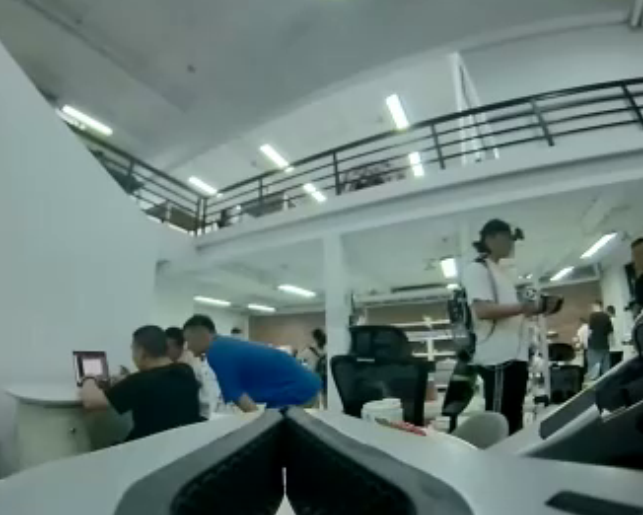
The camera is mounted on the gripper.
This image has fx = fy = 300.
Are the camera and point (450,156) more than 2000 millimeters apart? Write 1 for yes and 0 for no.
1
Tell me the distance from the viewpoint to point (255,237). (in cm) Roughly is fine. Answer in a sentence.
In camera coordinates, point (255,237) has a depth of 425 centimeters.
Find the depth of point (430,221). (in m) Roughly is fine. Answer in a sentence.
The estimated depth of point (430,221) from the camera is 3.54 meters.
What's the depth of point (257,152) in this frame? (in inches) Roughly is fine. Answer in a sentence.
From the viewpoint of this photo, point (257,152) is 272 inches away.
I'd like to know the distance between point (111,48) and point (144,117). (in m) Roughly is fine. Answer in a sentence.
A string stretched from point (111,48) to point (144,117) would measure 1.82 meters.
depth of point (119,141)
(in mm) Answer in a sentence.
The depth of point (119,141) is 5944 millimeters.
